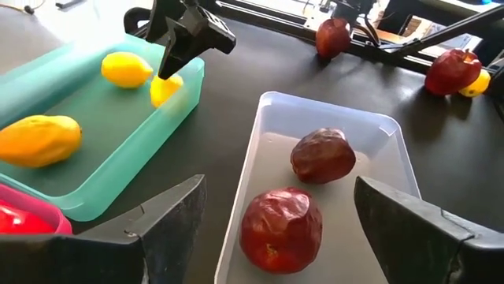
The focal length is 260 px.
Input: Looking at this image, which object is farther from the gripper's fingertips: the pink basket at column 25, row 202 or the teal basket at column 58, row 86?
Output: The teal basket
Input: Right or left — which way should the gripper go to line up with the yellow lemon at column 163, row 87?
Output: Left
Input: If the gripper has to get away from the yellow lemon, which way should it move vertically in the image, down or up?
Output: Down
Input: If the pink basket at column 25, row 202 stays put, does the yellow lemon need a nudge closer to the camera or farther from the camera to meet it?
Output: Closer
